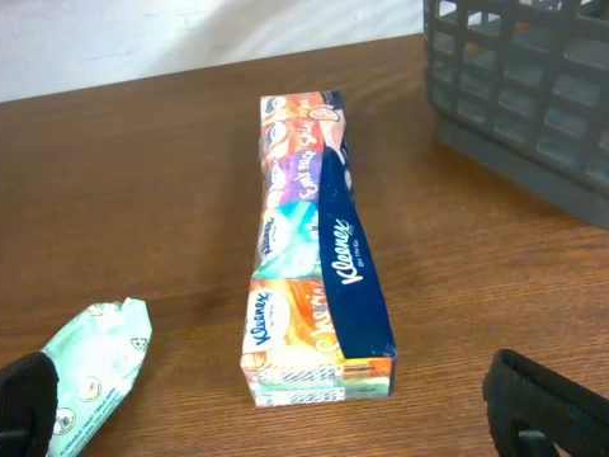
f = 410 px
Please tell me the depth of point 173,417 as seen from the camera. Reply in plain English.
Point 173,417 is at a depth of 23.0 centimeters.
What is the distance between the camera and point 204,268? Reply in plain English.
The camera is separated from point 204,268 by 30.8 centimeters.
distance from point 144,438 to point 293,121? Reply in plain English.
The real-world distance between point 144,438 and point 293,121 is approximately 24.2 centimeters.
From the viewpoint of this shot, is point 293,121 under 42 centimeters away? Write 1 for yes and 0 for no.
1
How far are point 99,150 and point 534,408 from each other? Reply in plain English.
Point 99,150 and point 534,408 sit about 47.8 centimeters from each other.
Looking at this photo, what's the depth of point 534,408? Reply in plain English.
The distance from the camera to point 534,408 is 6.9 centimeters.
what depth is point 144,438 at
Reply in plain English.
From the viewpoint of this photo, point 144,438 is 22.3 centimeters away.
What's the distance to point 99,150 from the camera position? Reply in plain English.
The image puts point 99,150 at a depth of 44.8 centimeters.
